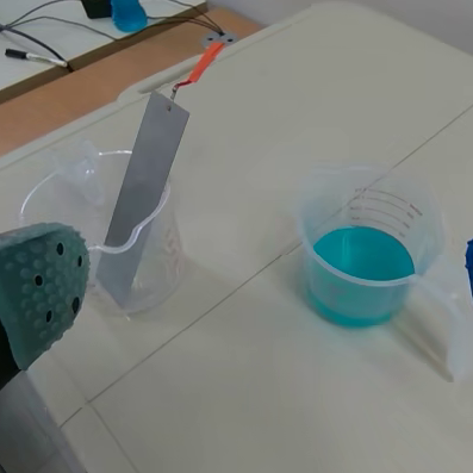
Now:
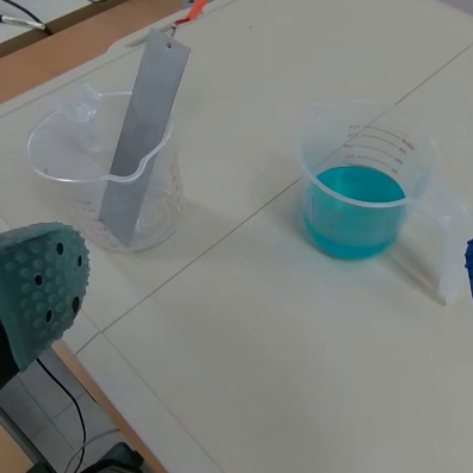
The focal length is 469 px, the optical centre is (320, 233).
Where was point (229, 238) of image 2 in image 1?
[228, 301]
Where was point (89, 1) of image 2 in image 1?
[112, 39]
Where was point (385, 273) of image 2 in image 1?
[390, 344]
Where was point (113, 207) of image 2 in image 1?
[106, 273]
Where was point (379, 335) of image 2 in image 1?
[381, 414]
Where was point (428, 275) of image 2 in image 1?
[435, 347]
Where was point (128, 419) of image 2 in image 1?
out of view
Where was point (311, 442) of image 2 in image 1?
out of view
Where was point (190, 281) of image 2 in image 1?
[184, 347]
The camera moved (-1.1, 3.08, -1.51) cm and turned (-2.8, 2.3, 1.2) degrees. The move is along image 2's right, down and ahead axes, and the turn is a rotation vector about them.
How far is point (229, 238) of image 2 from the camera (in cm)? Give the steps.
Same point in image 1: (228, 301)
Lens distortion: small
Without the rotation = (228, 301) rotated by (2.8, -2.3, -1.2) degrees = (210, 280)
Disparity in y = 280 - 238 = 42 px
Pixels from centre = 280 - 233 = 47 px
Depth = (focal length * move down - pixels from centre * move ahead) / disparity = (469 * 3.08 - 47 * (-1.51)) / 42 = (1444.52 - (-70.97)) / 42 = 1515.49 / 42 = 36.1 cm
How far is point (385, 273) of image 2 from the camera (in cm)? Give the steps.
Same point in image 1: (390, 344)
Lens distortion: small
Without the rotation = (390, 344) rotated by (2.8, -2.3, -1.2) degrees = (372, 318)
Disparity in y = 318 - 273 = 45 px
Pixels from centre = 318 - 233 = 85 px
Depth = (focal length * move down - pixels from centre * move ahead) / disparity = (469 * 3.08 - 85 * (-1.51)) / 45 = (1444.52 - (-128.35)) / 45 = 1572.87 / 45 = 35.0 cm
